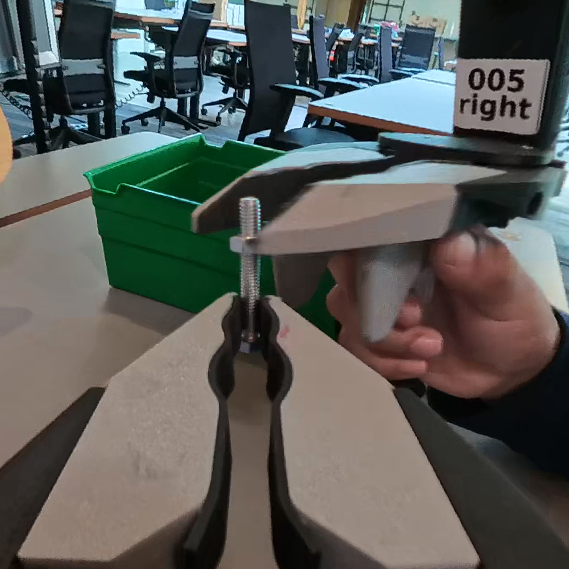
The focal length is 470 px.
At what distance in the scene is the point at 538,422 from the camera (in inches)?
10.66

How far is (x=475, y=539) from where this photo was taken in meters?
0.065

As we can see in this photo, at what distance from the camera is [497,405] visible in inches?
10.73

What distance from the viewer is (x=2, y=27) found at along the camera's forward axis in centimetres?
80.6

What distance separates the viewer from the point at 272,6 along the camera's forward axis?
95.38 inches

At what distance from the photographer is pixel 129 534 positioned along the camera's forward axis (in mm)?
62

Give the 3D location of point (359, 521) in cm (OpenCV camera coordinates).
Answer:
(1.1, 3.5, 6.6)

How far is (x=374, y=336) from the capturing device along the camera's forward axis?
0.168 meters

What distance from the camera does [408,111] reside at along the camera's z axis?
2036 mm

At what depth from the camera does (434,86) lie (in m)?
3.172
